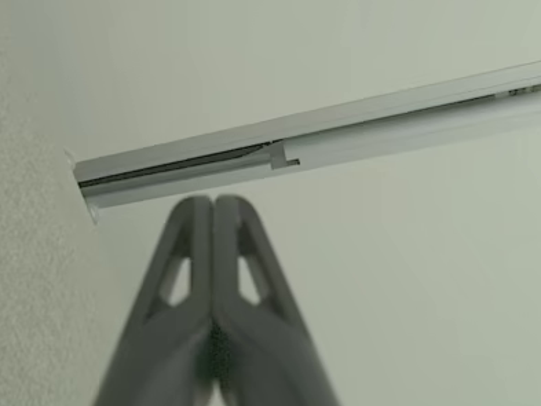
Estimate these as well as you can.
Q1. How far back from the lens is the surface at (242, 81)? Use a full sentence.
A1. The camera is separated from the surface at (242, 81) by 0.776 m.

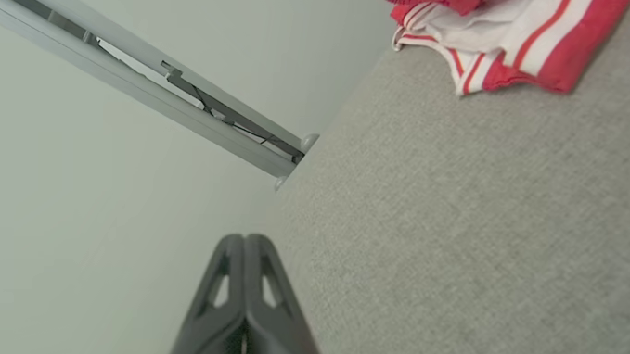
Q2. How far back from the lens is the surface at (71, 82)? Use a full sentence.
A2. The camera is separated from the surface at (71, 82) by 0.667 m.

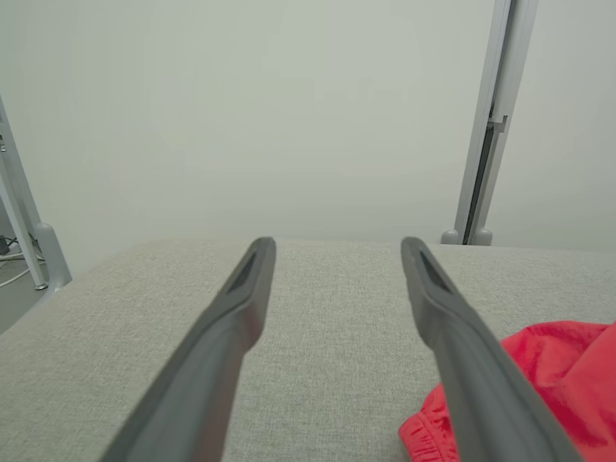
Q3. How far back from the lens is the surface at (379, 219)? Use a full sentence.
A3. The camera is separated from the surface at (379, 219) by 0.793 m.

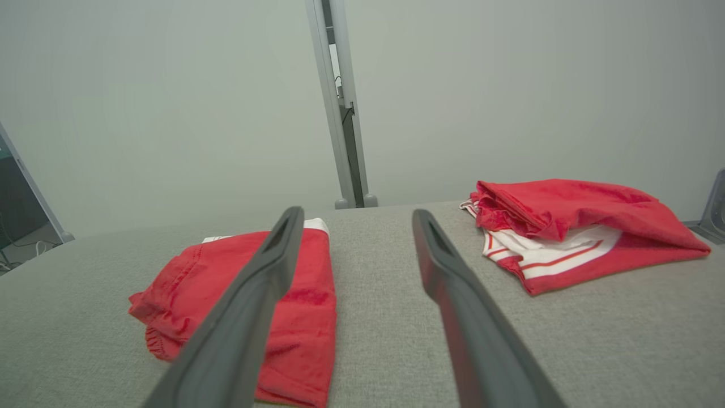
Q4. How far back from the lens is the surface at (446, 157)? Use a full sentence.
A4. The camera is separated from the surface at (446, 157) by 0.741 m.

